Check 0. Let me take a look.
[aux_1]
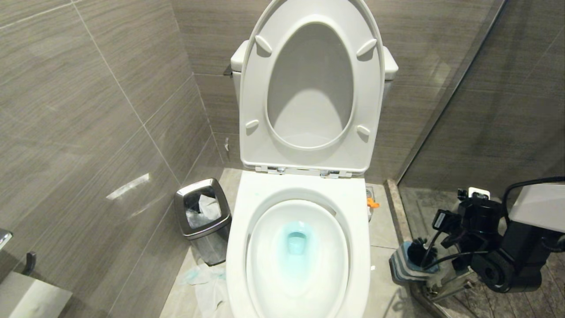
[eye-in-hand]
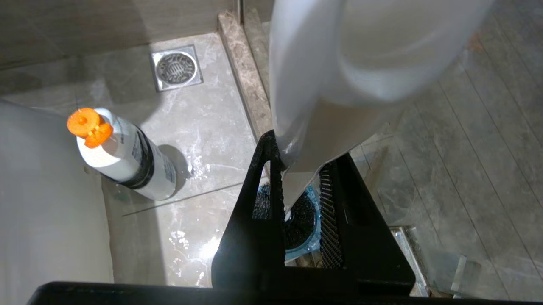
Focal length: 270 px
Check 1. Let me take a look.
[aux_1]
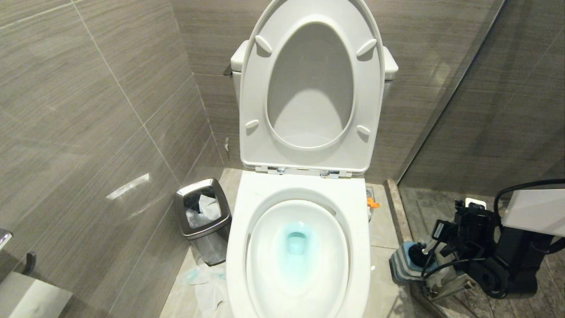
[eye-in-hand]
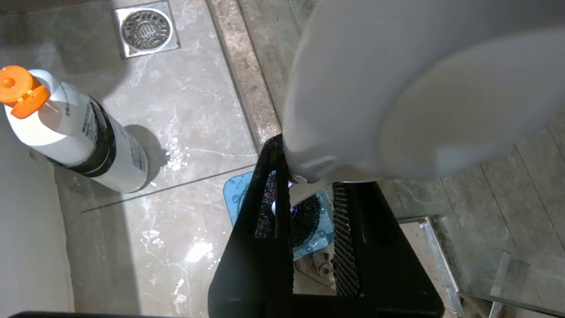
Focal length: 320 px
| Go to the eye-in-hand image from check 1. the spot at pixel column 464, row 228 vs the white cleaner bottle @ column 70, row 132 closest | The white cleaner bottle @ column 70, row 132 |
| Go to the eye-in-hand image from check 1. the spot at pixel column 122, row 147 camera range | 38.2 cm |
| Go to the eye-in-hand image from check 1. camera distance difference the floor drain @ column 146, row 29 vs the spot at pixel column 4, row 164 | 18.4 cm |
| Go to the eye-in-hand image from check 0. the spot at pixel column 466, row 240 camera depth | 54.1 cm |
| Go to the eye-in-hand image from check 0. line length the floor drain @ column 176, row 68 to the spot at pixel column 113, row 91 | 13.8 cm |
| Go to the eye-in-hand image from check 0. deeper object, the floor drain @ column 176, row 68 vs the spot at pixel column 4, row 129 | The floor drain @ column 176, row 68 |
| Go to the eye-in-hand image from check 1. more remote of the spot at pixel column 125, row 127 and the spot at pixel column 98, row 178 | The spot at pixel column 125, row 127 |
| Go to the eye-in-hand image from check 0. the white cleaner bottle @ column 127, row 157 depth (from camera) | 31.9 cm |
